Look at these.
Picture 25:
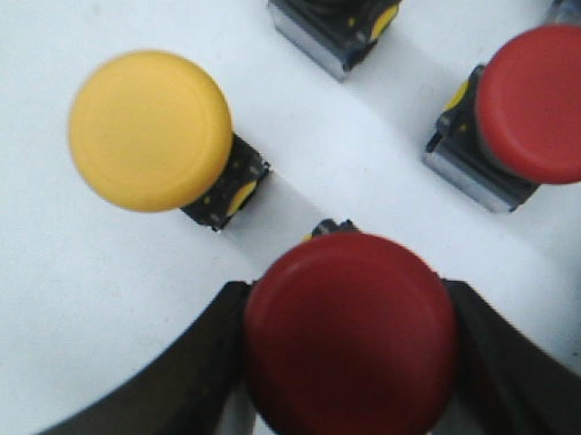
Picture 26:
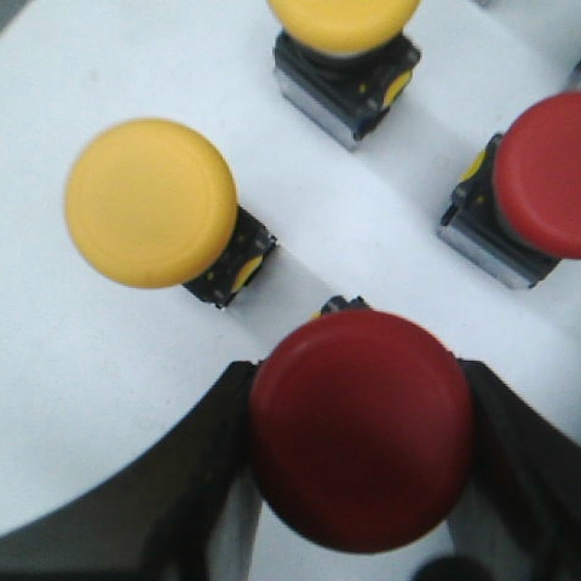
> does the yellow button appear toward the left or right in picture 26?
Left
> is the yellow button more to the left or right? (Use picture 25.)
Left
